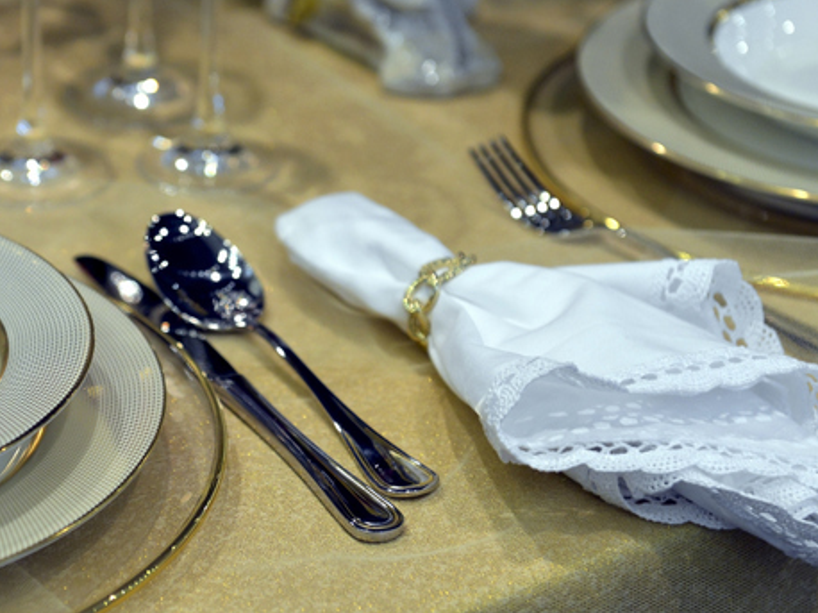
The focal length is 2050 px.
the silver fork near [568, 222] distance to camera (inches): 32.3
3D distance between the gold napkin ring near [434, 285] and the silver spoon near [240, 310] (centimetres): 7.3
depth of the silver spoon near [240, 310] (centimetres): 74.7
